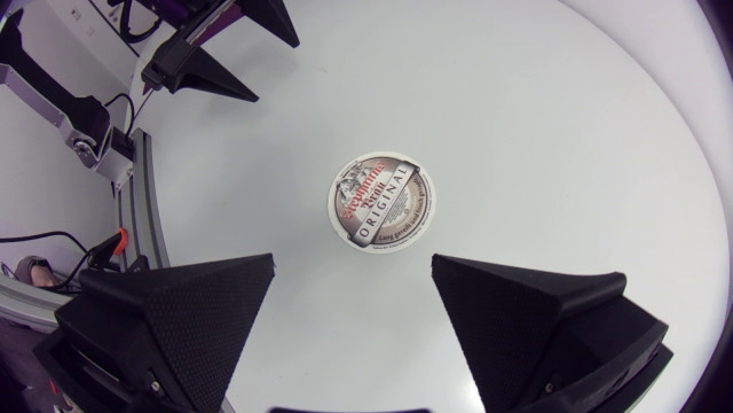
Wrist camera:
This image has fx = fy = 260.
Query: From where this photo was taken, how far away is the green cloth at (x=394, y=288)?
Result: This image doesn't seem to have a green cloth in it.
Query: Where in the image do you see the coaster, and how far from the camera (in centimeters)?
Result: (x=381, y=203), 24.0 cm
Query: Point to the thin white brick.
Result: I can't see the thin white brick here.
